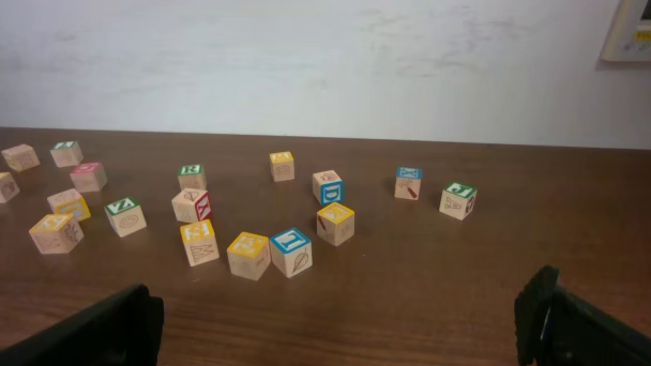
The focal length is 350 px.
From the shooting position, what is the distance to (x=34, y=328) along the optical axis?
28.9 cm

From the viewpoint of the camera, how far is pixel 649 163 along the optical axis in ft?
1.788

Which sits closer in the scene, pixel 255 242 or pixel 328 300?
pixel 328 300

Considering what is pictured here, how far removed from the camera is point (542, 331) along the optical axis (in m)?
0.084

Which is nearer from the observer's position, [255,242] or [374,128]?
[255,242]

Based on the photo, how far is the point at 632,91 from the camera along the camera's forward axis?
548mm

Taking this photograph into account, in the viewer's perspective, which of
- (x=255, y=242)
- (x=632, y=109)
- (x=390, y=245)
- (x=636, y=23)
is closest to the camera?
(x=255, y=242)

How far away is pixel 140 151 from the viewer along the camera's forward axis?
0.601 m

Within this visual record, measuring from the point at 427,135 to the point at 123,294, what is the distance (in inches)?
23.57

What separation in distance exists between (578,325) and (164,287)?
1.104 feet

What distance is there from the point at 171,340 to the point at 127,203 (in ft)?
0.629

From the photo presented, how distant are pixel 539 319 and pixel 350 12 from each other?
0.539 metres

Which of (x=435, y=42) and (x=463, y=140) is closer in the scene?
(x=435, y=42)

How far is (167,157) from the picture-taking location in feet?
1.885

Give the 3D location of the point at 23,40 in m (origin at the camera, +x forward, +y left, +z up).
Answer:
(0.613, 0.545, 0.258)

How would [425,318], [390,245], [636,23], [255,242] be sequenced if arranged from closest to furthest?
1. [425,318]
2. [255,242]
3. [390,245]
4. [636,23]

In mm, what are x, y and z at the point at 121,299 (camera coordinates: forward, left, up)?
(78, 46, -26)

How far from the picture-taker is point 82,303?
31.1 centimetres

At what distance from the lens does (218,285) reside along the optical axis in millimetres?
331

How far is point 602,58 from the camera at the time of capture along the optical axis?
528mm

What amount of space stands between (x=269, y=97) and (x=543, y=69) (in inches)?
17.78

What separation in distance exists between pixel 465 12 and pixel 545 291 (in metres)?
0.541

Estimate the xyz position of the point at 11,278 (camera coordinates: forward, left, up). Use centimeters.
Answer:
(33.9, 31.1, -9.5)
